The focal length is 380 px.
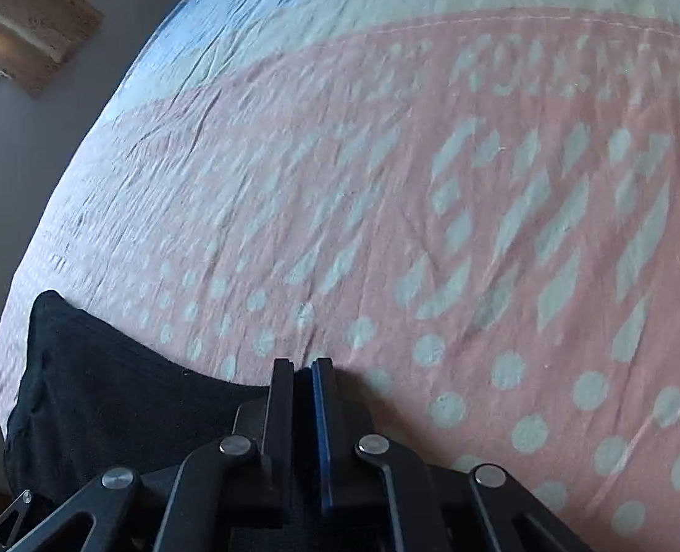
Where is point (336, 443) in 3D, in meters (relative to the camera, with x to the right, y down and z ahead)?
(0.000, 0.036, 0.076)

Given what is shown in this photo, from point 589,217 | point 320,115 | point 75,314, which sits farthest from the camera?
point 75,314

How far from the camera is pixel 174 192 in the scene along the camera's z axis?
0.215 m

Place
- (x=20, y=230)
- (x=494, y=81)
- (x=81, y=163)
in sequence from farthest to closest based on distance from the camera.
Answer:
(x=20, y=230) → (x=81, y=163) → (x=494, y=81)

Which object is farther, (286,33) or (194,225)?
(286,33)

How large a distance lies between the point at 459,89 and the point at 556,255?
0.078 meters

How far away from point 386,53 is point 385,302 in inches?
4.92

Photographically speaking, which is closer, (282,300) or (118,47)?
(282,300)

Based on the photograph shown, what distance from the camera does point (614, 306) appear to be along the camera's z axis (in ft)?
0.265

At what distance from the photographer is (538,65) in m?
0.117

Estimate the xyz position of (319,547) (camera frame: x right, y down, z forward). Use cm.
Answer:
(-0.3, 7.1, 8.1)

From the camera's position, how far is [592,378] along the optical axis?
78 mm

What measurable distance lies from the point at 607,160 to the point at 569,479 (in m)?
0.091

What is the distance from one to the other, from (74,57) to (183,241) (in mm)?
1305

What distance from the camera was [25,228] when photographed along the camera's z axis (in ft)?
3.030

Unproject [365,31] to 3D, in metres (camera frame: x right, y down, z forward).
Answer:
(0.018, -0.133, 0.177)

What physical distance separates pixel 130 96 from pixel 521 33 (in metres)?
0.451

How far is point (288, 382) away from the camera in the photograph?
9.9 centimetres

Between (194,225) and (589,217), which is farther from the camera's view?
(194,225)

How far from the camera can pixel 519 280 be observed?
0.321ft

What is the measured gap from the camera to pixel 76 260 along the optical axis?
266mm

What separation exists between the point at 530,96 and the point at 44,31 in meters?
1.281

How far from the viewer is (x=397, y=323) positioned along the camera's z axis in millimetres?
112
